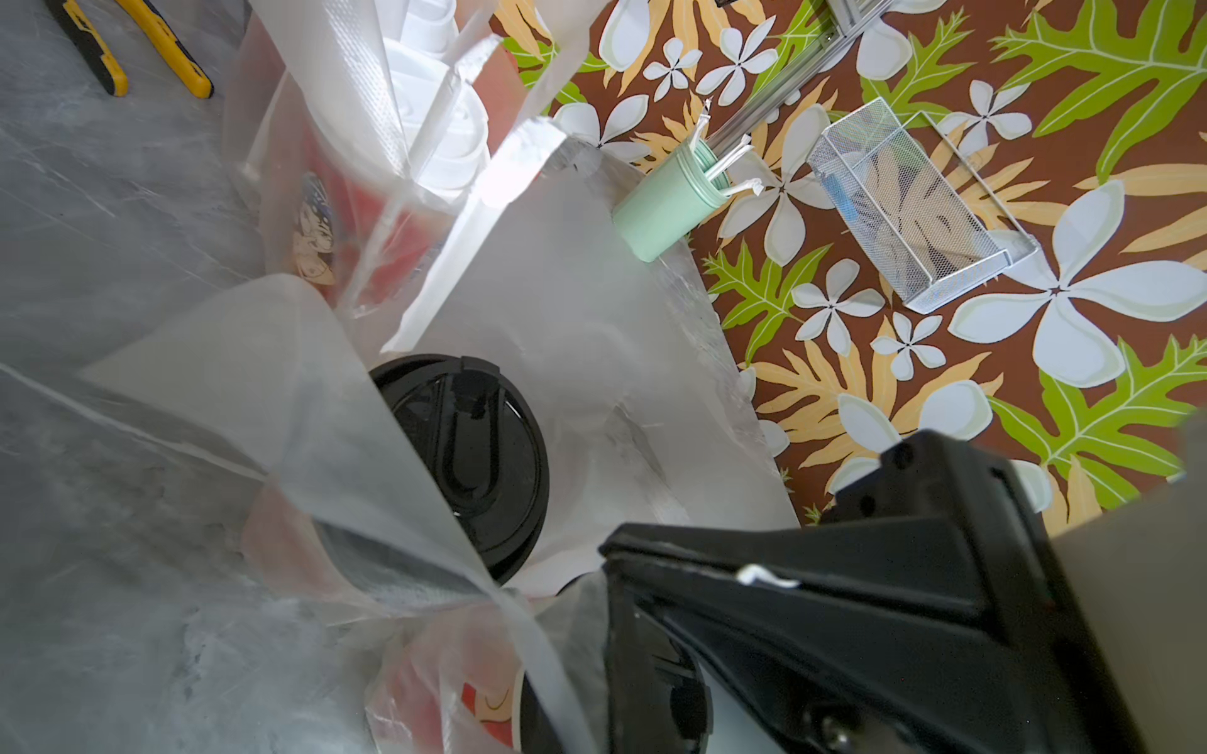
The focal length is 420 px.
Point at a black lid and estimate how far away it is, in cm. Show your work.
Location: (462, 415)
Opposite edges: (426, 354), (537, 536)
Span in pixels = sqrt((537 - 426)^2 + (536 - 354)^2) = 213 px
Physical span ≈ 7.9 cm
Distance from the camera = focal length * physical span / span in pixels = 420 * 7.9 / 213 = 15.6 cm
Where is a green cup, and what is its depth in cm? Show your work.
Location: (676, 197)
Opposite edges: (623, 237), (704, 173)
Span in pixels = sqrt((704 - 623)^2 + (237 - 173)^2) = 103 px
Physical span ≈ 14.9 cm
Distance from the camera = focal length * physical span / span in pixels = 420 * 14.9 / 103 = 60.8 cm
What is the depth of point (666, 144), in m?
0.842
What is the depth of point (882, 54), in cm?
68.5
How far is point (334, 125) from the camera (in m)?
0.168
